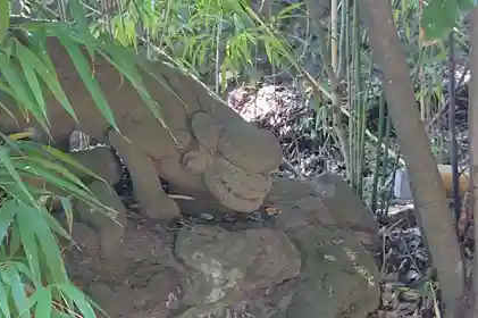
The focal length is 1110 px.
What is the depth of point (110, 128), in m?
3.14
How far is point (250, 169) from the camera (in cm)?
318.4
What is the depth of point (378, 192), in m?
3.94
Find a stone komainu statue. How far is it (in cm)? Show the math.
Pixel: (152, 144)
Edge pixels: (5, 97), (270, 181)
Span in the image = sqrt((270 - 5)**2 + (181 - 97)**2) = 278 px
Actual span ~ 80.0 cm
Distance from the camera = focal length * actual span / span in the image = 1110 * 80.0 / 278 = 319.4 cm
